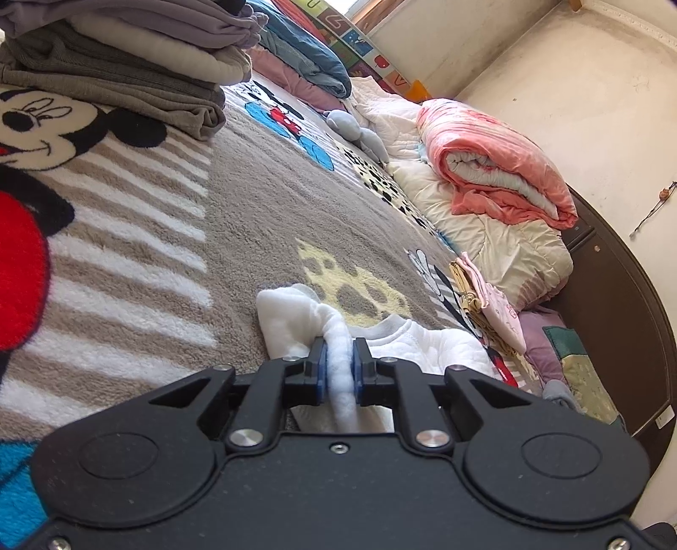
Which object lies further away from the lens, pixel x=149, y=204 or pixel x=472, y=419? I'd go with pixel x=149, y=204.
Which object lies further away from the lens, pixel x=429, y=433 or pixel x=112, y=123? I'd go with pixel x=112, y=123.
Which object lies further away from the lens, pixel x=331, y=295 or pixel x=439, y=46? I'd go with pixel x=439, y=46.
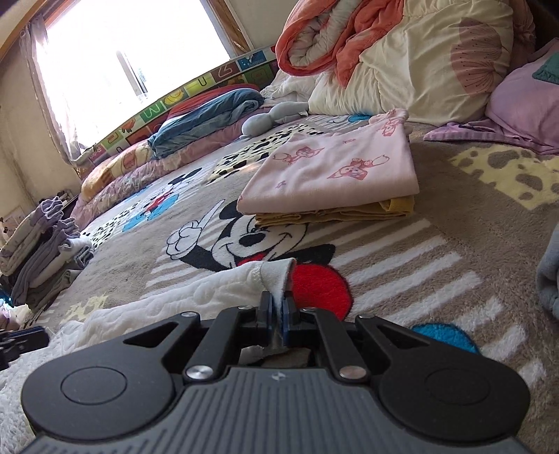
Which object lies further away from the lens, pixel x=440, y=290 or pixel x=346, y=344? I'd go with pixel x=440, y=290.
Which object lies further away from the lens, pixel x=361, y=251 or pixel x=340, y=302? I'd go with pixel x=361, y=251.
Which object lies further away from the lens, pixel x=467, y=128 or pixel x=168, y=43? I'd go with pixel x=168, y=43.
